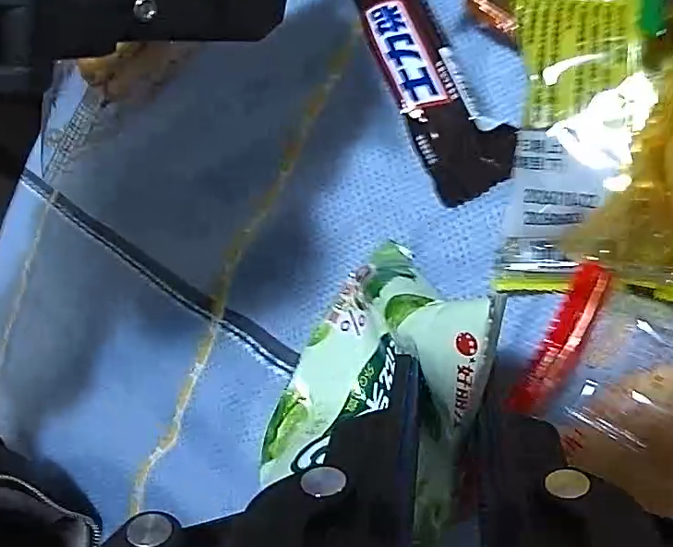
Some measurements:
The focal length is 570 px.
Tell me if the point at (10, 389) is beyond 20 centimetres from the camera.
yes
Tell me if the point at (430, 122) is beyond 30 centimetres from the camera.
no
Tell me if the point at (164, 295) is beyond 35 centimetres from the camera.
no
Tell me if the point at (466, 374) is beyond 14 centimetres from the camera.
no
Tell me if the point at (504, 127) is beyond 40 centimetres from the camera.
no
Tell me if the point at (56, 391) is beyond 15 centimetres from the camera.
yes
